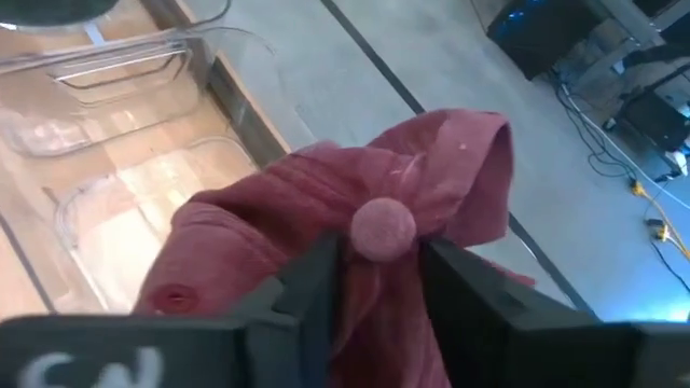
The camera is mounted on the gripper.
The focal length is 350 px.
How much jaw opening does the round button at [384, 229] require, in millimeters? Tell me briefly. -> A gripper closing on the round button at [384, 229] needs an opening of about 18 mm.
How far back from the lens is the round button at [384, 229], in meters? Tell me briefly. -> The round button at [384, 229] lies at roughly 0.095 m from the camera.
